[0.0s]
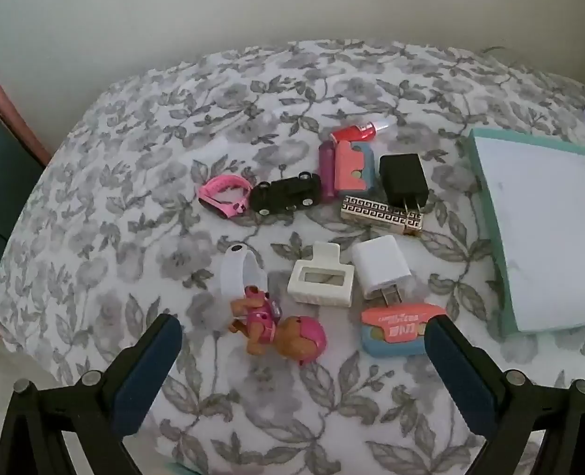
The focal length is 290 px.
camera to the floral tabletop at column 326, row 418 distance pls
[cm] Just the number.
20.2
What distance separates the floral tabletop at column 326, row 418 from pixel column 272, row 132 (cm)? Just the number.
33.9
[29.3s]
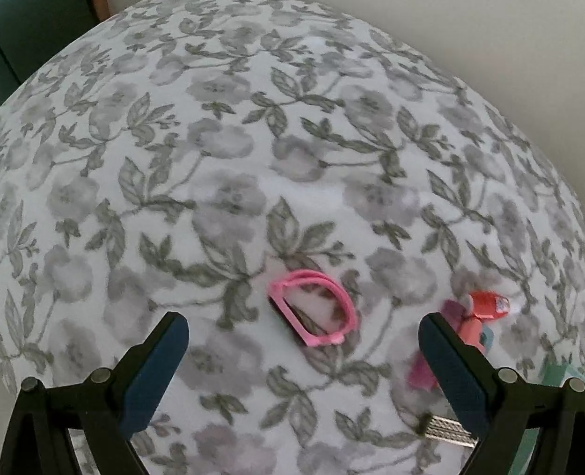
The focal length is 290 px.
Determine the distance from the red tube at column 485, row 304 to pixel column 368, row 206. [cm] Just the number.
14.2
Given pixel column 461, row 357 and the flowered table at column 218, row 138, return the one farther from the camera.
flowered table at column 218, row 138
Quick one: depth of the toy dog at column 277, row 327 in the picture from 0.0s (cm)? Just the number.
22.0
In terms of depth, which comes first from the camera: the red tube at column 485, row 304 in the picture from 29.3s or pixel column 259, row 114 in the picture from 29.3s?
red tube at column 485, row 304 in the picture from 29.3s
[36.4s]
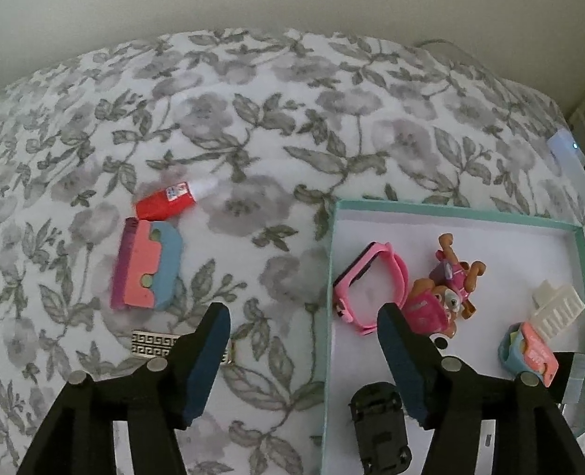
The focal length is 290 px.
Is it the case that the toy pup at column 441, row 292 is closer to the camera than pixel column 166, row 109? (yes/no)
Yes.
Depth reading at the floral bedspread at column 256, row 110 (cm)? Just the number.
28.0
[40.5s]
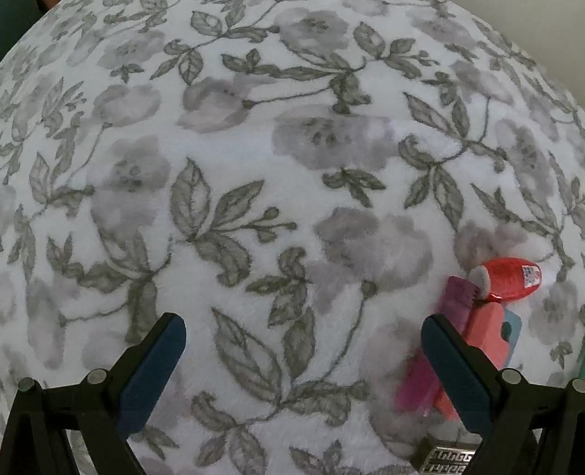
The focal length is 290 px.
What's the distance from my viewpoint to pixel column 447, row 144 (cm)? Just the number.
17.0
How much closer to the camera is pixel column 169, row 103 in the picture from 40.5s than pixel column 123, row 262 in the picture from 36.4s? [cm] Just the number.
3.3
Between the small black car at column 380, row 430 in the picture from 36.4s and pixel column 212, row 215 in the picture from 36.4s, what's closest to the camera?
small black car at column 380, row 430 in the picture from 36.4s
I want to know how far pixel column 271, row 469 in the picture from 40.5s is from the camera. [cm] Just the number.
12.6
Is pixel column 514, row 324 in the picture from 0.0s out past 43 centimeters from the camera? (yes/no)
No.
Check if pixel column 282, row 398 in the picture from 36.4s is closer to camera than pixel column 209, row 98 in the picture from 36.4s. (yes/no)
Yes.
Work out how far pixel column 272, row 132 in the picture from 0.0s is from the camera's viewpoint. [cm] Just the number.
36.9
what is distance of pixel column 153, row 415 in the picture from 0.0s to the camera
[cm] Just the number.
22.2
